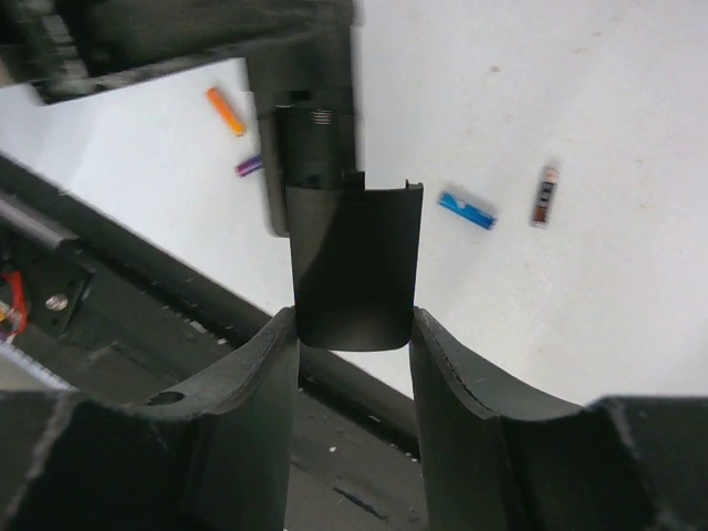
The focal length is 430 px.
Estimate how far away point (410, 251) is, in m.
0.132
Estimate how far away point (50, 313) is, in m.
0.387
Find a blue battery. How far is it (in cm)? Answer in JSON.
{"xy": [454, 204], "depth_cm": 31.7}
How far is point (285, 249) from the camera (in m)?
0.352
